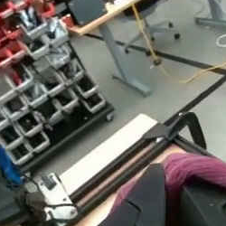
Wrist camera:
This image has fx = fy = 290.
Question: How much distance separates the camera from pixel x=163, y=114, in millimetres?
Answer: Looking through the camera, pixel x=163, y=114 is about 2370 millimetres away.

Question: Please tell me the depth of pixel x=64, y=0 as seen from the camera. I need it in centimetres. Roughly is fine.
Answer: In camera coordinates, pixel x=64, y=0 has a depth of 224 centimetres.

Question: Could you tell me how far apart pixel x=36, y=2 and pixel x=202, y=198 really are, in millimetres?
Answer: The segment joining pixel x=36, y=2 and pixel x=202, y=198 has a length of 2326 millimetres.

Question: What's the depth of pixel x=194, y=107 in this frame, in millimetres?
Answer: Pixel x=194, y=107 lies at roughly 2267 millimetres from the camera.

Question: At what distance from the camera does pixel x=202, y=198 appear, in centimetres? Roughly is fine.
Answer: In this image, the depth of pixel x=202, y=198 is roughly 7 centimetres.

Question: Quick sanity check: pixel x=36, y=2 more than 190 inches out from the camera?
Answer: nope

